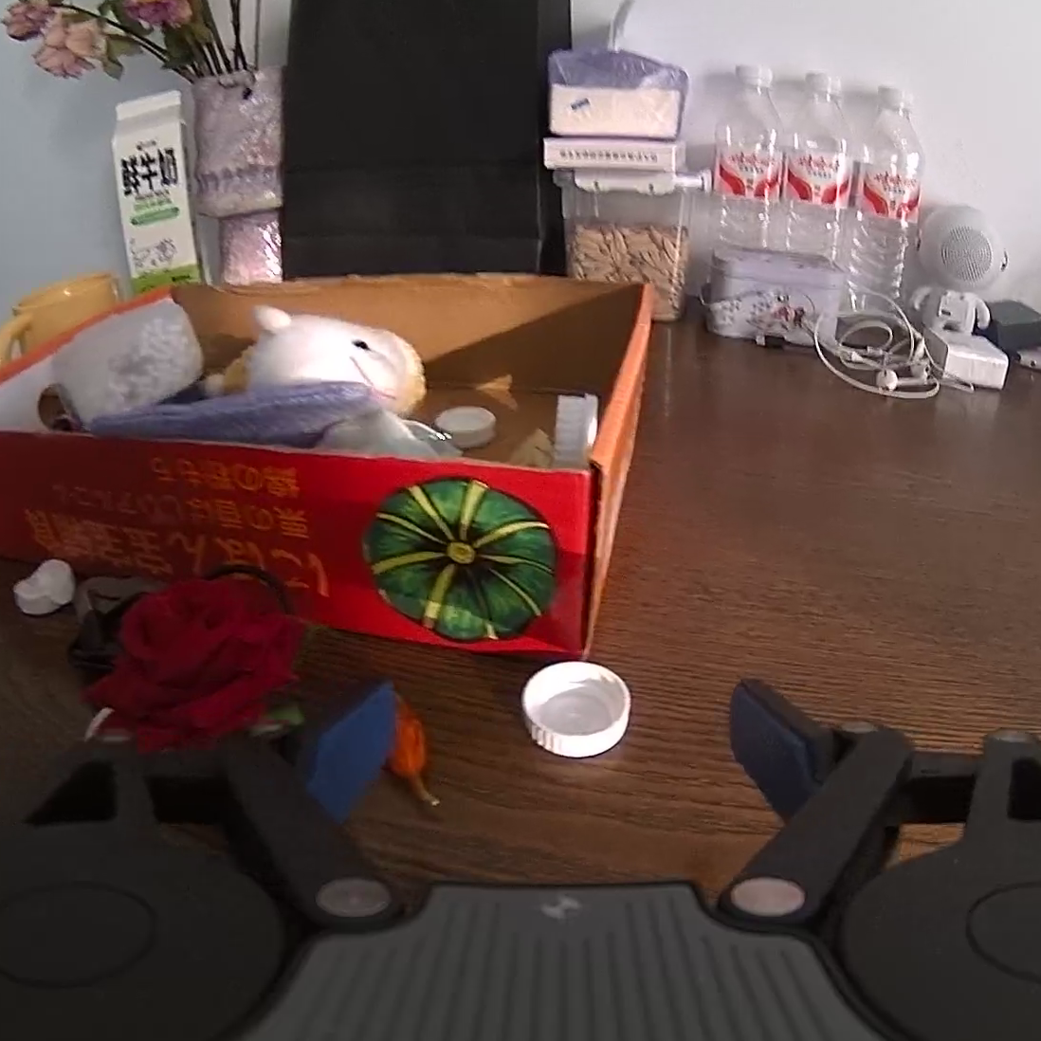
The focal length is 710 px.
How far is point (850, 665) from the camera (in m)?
0.221
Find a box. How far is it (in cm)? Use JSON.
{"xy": [27, 492], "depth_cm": 22.6}
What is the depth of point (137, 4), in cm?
40.4
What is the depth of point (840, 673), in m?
0.218
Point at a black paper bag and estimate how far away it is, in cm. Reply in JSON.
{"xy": [417, 68], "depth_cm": 49.6}
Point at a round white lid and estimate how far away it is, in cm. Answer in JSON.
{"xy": [575, 706], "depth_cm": 19.8}
